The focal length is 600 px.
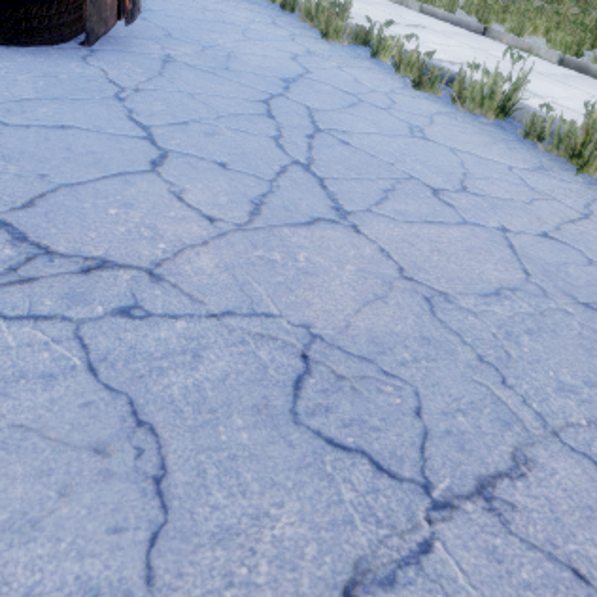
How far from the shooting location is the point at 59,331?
1606mm

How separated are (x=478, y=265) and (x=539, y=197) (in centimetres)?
107

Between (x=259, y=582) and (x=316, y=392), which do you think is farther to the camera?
(x=316, y=392)

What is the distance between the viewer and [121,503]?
124 cm

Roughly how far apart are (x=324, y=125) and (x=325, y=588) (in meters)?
2.82

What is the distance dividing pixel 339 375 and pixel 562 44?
29.3ft

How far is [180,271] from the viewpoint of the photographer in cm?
195

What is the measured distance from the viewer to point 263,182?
267cm

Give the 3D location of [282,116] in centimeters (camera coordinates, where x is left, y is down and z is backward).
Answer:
(10, -110, -352)

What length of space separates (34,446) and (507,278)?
5.84ft

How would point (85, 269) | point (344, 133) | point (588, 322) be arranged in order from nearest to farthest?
point (85, 269), point (588, 322), point (344, 133)

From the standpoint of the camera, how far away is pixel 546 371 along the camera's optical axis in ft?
6.29

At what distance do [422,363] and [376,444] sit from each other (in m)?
0.38

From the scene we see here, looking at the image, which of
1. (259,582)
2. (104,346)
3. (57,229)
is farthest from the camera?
(57,229)

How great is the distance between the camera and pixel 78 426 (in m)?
1.37

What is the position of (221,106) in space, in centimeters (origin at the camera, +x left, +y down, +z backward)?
(45, -114, -344)

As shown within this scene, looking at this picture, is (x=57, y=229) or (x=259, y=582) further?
(x=57, y=229)

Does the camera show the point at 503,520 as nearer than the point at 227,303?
Yes

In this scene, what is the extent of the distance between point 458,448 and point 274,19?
589 centimetres

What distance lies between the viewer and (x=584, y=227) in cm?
299

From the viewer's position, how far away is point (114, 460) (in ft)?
4.33

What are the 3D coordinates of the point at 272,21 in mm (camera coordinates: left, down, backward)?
(274, -2979, -6184)

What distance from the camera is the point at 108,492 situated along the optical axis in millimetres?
1257
